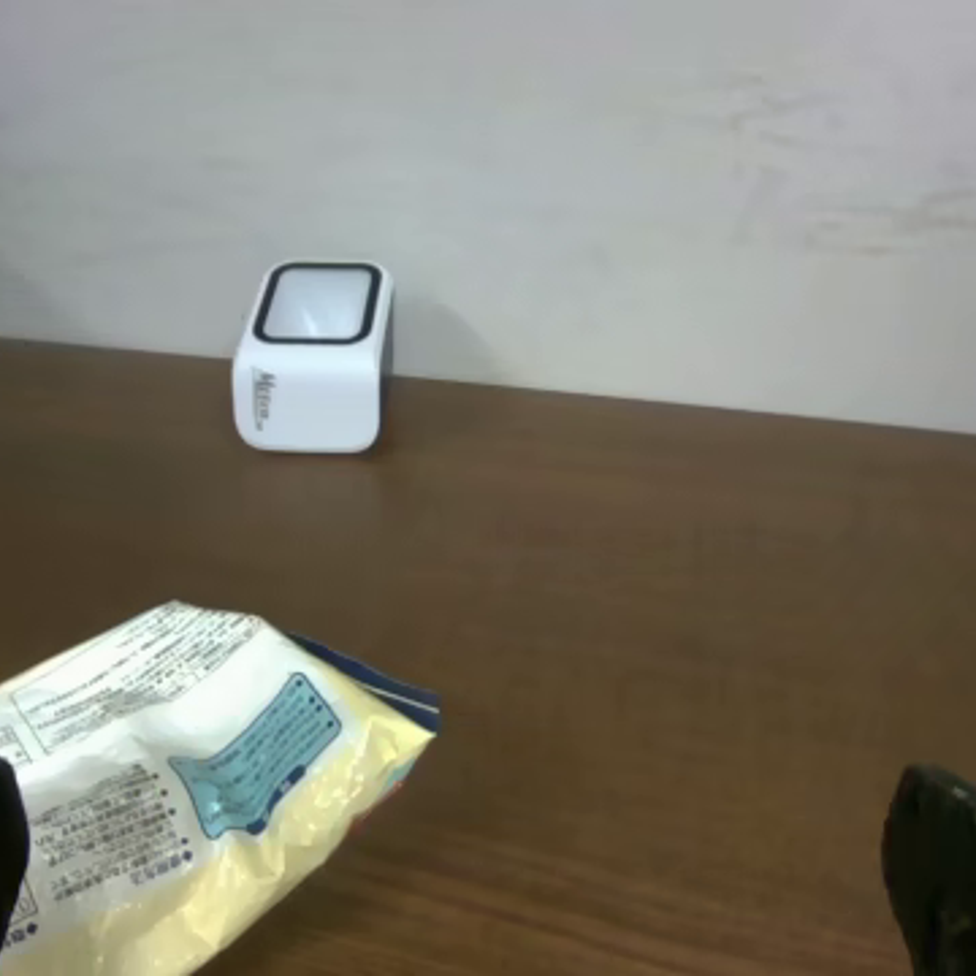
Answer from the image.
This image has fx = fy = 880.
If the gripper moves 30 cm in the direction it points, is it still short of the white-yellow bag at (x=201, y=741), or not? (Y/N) N.
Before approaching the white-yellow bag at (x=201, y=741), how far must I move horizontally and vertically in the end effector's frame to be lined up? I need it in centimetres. The in-plane displacement from the gripper axis to the white-yellow bag at (x=201, y=741) amounts to 8.5 cm to the left and 13.0 cm down.
